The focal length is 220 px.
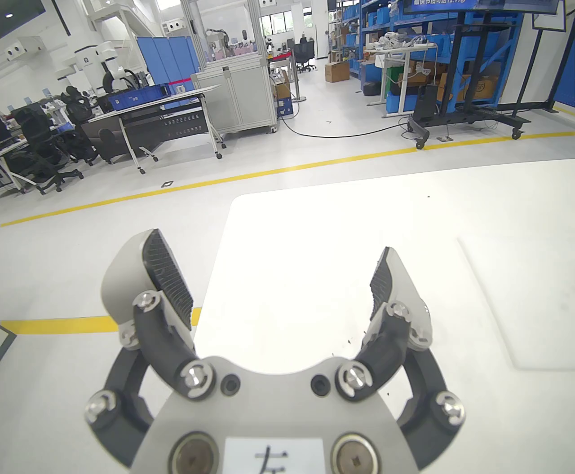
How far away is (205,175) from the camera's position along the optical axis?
7.393 feet

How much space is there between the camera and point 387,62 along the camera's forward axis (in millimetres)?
2682

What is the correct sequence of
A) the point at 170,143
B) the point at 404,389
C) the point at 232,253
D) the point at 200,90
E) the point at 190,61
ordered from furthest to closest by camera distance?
1. the point at 190,61
2. the point at 170,143
3. the point at 200,90
4. the point at 232,253
5. the point at 404,389

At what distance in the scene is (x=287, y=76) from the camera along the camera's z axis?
125.41 inches

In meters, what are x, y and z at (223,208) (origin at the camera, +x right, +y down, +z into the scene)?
(-0.464, -0.240, 1.763)

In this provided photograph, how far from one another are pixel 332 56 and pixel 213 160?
4.83 meters

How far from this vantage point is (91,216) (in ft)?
6.83

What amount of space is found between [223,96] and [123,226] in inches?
75.22

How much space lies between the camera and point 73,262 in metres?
1.60

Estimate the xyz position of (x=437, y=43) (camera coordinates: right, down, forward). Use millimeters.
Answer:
(1614, -1987, 1996)

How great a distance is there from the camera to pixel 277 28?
5.67 metres

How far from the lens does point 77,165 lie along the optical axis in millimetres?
3480

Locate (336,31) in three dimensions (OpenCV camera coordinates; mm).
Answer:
(1375, -4974, 4890)

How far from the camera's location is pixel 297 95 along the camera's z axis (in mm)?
3784

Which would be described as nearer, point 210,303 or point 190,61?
point 210,303

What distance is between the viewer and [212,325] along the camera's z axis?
0.30 meters

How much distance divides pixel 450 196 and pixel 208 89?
2.64 m

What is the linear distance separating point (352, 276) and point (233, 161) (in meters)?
2.31

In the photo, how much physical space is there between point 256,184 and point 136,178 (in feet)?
5.44

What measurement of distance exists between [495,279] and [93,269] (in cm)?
204.9

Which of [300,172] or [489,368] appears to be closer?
[489,368]

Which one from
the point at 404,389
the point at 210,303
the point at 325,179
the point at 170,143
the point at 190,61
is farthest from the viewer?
the point at 190,61
